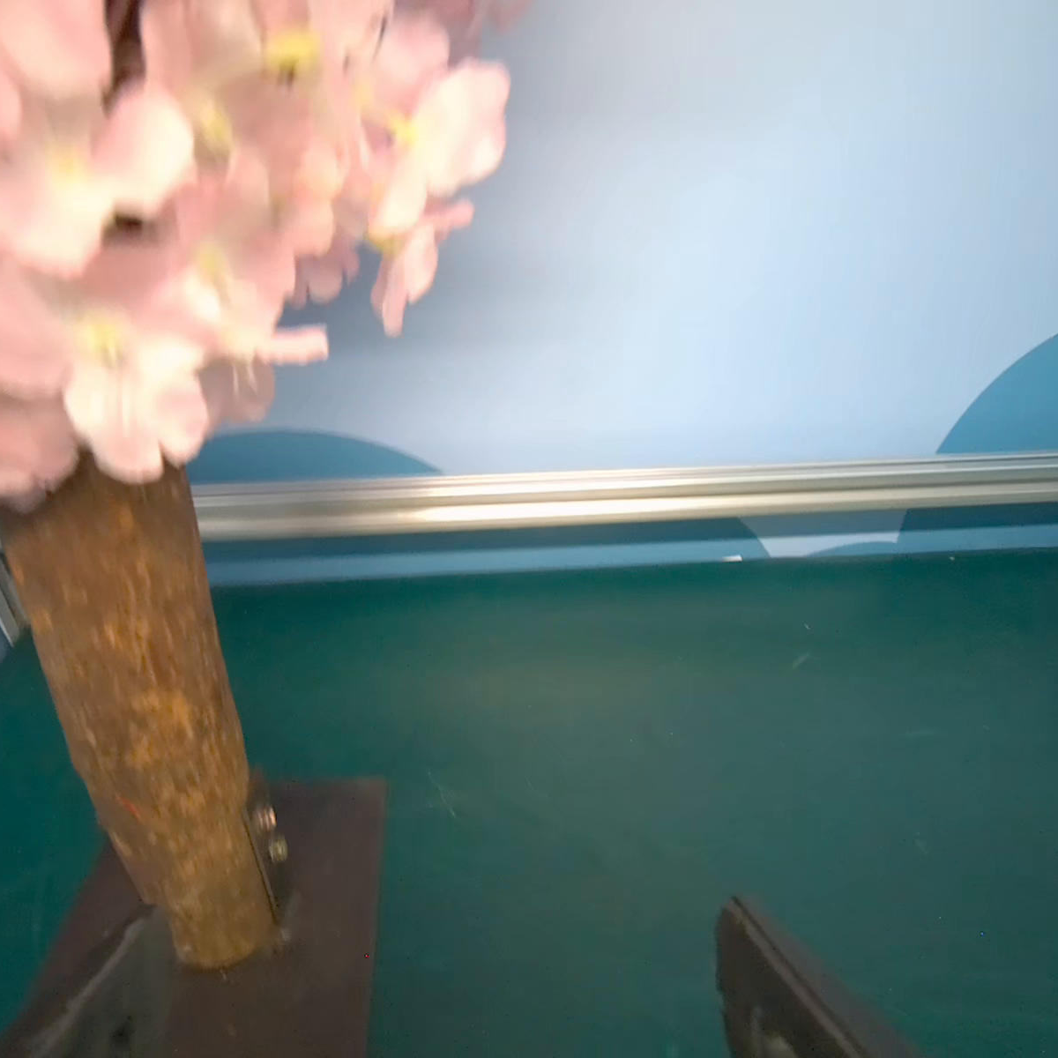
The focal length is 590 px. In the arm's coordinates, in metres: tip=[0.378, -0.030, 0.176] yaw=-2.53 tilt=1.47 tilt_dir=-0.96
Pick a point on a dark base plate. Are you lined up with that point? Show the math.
Dark base plate: pixel (115, 1001)
Spot straight below the gripper: below the picture
Error right in the picture: about -0.041 m
Error up in the picture: about -0.019 m, after correcting for the viewing angle (in raw pixels, the point is above the landing spot)
Picture right, in the arm's axes = (cos(yaw), sin(yaw)) = (cos(-2.53), sin(-2.53)) = (-0.819, -0.574)
Picture up, in the arm's axes = (-sin(yaw), cos(yaw)) = (0.574, -0.819)
Move = error right * picture right + error up * picture up = -0.041 * (-0.819, -0.574) + (-0.019) * (0.574, -0.819) = (0.023, 0.039) m
New position = tip + move = (0.378, -0.030) + (0.023, 0.039) = (0.401, 0.009) m
Length of the move = sqrt(0.023^2 + 0.039^2) = 0.045 m
Lined up (within 0.02 m)? 0.045 >= 0.02, so no
